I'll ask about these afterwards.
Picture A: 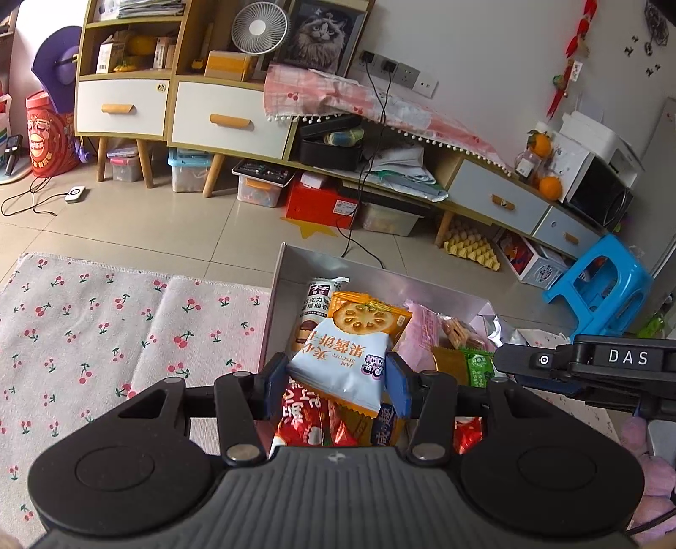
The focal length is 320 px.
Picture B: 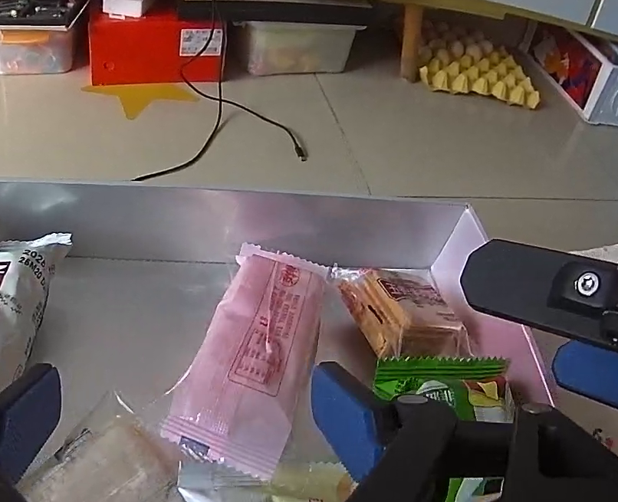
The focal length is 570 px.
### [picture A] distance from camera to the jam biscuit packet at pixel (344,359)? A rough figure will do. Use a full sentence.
In camera coordinates, the jam biscuit packet at pixel (344,359) has a depth of 141 mm.

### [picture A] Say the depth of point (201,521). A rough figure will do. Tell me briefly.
The range from the camera to point (201,521) is 38 mm.

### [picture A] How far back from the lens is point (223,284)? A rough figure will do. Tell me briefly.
The distance from the camera to point (223,284) is 289 mm.

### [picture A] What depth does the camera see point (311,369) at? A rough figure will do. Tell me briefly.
Point (311,369) is at a depth of 138 mm.

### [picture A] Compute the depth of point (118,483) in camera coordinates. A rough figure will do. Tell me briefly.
The distance between the lens and point (118,483) is 40 mm.

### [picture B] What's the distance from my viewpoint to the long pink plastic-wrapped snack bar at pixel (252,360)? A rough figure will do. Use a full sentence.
The range from the camera to the long pink plastic-wrapped snack bar at pixel (252,360) is 183 mm.

